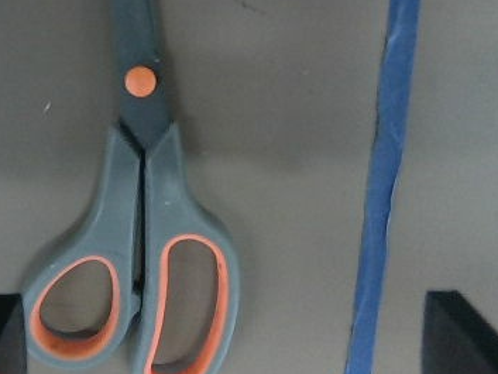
Prompt: Nudging the handle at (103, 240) so it sits nearer the image's vertical centre line means moving it which way, right or left?
Response: right

Prompt: If the scissors were pushed directly away from the centre of the photo, which way would it move in the image, left or right?
Response: left

